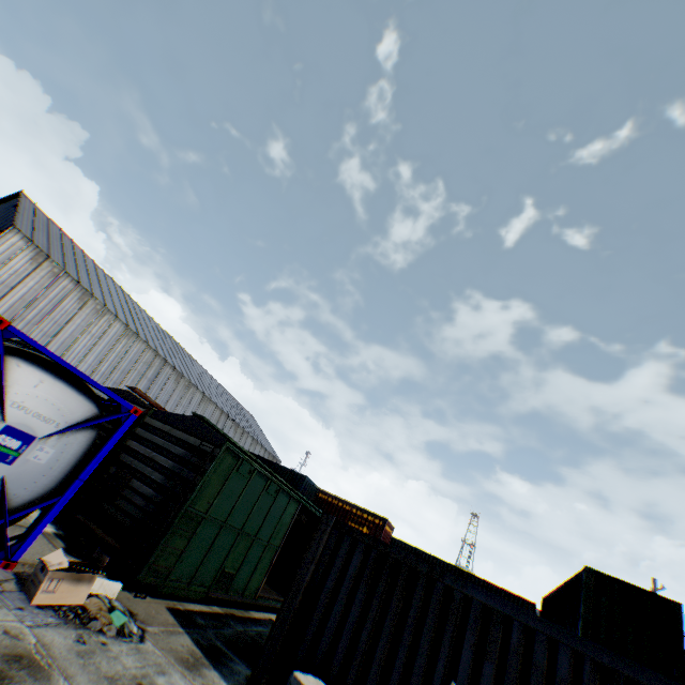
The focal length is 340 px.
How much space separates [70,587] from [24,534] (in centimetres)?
141

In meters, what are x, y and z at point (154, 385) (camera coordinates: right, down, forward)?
(-20.26, 4.67, 36.94)

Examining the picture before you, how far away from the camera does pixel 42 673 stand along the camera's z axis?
3.85m

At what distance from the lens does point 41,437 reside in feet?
18.6

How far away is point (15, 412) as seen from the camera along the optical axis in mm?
5348

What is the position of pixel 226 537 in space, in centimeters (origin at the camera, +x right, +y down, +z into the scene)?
(-315, 531, 930)

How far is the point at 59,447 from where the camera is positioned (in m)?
5.96

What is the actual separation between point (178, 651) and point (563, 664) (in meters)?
6.11

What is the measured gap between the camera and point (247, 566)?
33.8 ft

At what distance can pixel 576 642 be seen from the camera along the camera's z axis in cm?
488

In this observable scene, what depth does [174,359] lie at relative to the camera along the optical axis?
42.4 metres

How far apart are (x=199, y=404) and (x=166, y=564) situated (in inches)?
1484

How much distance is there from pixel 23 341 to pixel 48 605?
13.8ft

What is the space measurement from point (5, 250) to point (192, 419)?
1083 inches

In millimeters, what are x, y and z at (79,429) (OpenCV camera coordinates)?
(-4801, 1594, 6258)

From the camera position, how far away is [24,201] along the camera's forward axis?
32125 mm

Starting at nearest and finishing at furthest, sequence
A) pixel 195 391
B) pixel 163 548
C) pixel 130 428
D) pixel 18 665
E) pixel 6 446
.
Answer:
pixel 18 665
pixel 6 446
pixel 163 548
pixel 130 428
pixel 195 391

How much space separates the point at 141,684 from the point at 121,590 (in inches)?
128

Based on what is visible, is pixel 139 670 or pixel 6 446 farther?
pixel 6 446

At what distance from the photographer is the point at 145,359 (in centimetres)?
3591

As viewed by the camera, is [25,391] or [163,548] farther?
[163,548]

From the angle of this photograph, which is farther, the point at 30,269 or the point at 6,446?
the point at 30,269

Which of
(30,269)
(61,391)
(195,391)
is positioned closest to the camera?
(61,391)
